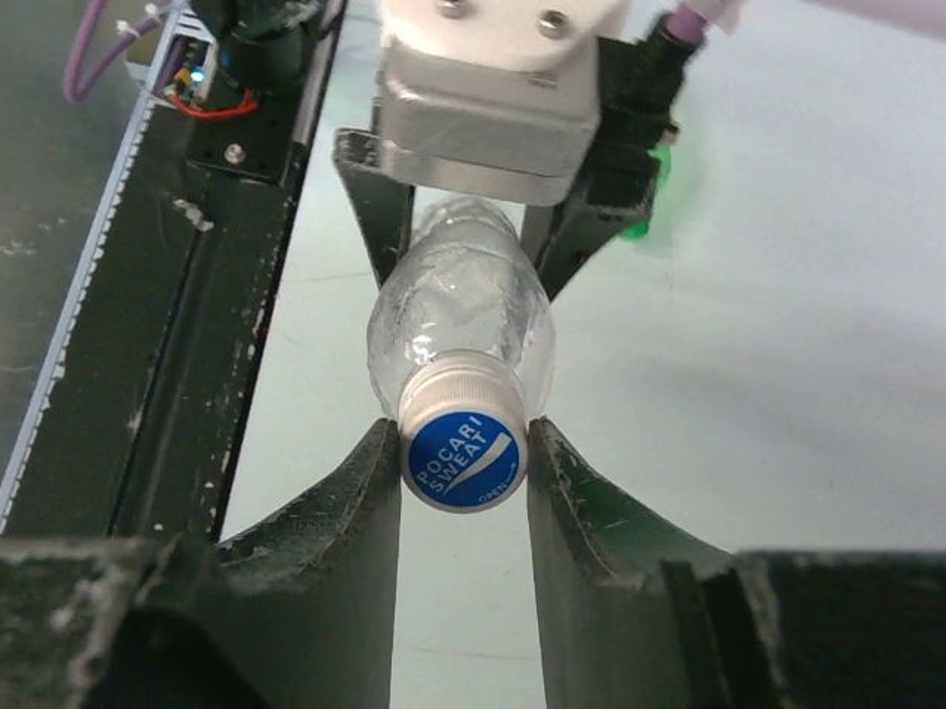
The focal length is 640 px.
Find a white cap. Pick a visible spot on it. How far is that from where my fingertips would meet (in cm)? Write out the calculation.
Where the fingertips would meet: at (464, 432), depth ≈ 14.9 cm
White cap: at (460, 406), depth ≈ 13.2 cm
Ahead = object depth - fingertip depth = 13.2 - 14.9 = -1.7 cm
Right of the fingertips ≈ -0.1 cm
Down from the fingertips ≈ -0.7 cm
Straight-line distance = √(ahead² + right² + down²) = √((-1.7)² + (-0.1)² + (-0.7)²) = 1.8 cm
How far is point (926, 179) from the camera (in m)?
0.633
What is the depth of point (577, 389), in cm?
48.9
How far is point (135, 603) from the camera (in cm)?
4.0
